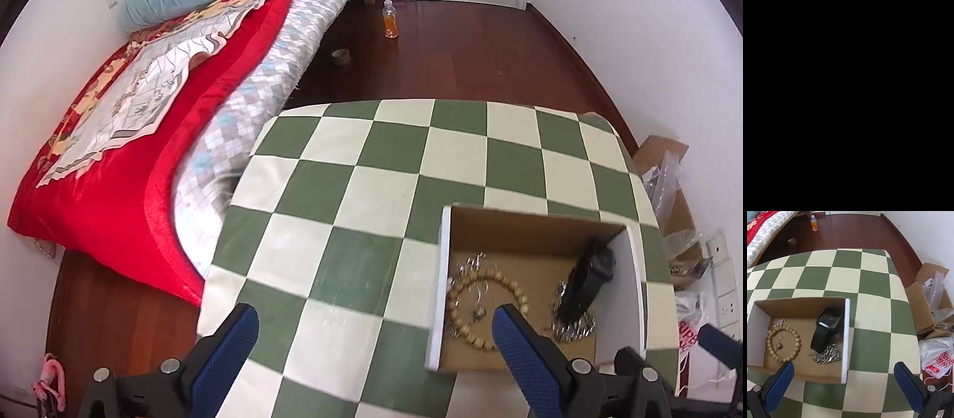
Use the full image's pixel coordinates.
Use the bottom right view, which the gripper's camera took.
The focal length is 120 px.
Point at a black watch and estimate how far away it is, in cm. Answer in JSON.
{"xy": [825, 330], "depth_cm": 17.2}
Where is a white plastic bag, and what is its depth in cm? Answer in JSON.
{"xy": [940, 357], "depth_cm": 44.6}
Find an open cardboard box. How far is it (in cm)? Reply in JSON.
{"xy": [757, 332], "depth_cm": 18.6}
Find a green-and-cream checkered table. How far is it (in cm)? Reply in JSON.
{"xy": [871, 343], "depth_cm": 21.7}
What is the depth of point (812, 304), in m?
0.186
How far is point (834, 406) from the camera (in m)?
0.180
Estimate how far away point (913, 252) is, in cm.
85.5
